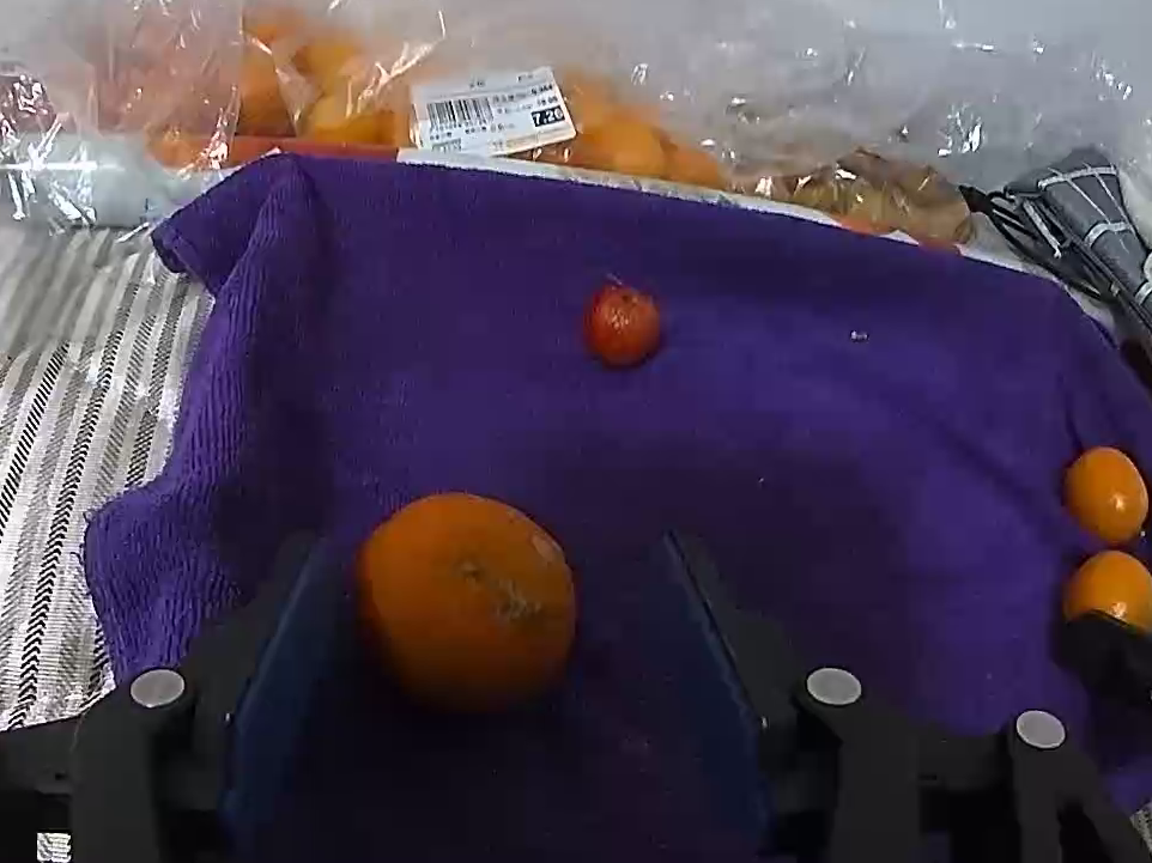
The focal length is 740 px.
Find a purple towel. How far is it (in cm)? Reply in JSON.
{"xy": [862, 420], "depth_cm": 21.5}
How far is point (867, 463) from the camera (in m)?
0.20
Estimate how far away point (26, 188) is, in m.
0.19
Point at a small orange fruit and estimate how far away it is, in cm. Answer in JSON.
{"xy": [470, 609], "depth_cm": 11.6}
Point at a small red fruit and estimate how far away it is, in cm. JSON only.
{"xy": [623, 322], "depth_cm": 20.3}
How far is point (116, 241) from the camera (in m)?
0.21
